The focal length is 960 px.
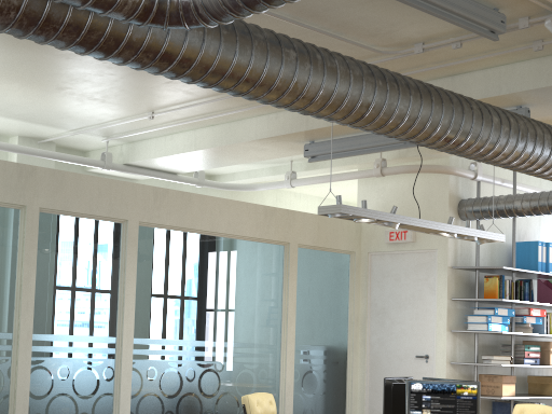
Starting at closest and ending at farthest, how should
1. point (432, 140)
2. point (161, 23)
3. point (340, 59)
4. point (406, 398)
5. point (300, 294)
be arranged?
point (161, 23), point (340, 59), point (432, 140), point (406, 398), point (300, 294)

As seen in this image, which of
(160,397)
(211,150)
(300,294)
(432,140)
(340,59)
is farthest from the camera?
(300,294)

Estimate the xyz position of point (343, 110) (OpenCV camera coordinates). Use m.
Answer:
(0.49, -0.72, 7.39)

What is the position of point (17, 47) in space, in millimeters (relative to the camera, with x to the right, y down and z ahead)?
(-2593, -1602, 9451)

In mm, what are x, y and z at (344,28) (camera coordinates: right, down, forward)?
(594, -1596, 8821)

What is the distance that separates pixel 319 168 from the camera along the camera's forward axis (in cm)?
1500

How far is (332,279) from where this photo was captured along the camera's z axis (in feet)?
47.7

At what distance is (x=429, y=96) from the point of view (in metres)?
8.03

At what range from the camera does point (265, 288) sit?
13.5 m

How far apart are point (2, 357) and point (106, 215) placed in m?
2.17

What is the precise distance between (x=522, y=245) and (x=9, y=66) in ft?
27.3

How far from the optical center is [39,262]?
10790 mm

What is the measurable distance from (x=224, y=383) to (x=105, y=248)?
8.72ft

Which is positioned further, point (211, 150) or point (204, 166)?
point (204, 166)

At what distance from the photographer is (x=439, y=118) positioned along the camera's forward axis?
8.13m

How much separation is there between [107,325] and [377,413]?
4896 mm

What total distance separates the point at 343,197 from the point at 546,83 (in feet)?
30.8

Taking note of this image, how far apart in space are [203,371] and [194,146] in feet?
9.96

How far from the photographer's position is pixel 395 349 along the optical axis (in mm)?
14321

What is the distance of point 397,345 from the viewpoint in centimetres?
1430

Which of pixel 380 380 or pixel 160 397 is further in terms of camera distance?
pixel 380 380

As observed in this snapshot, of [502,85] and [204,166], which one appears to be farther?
[204,166]

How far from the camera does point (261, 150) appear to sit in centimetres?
1285
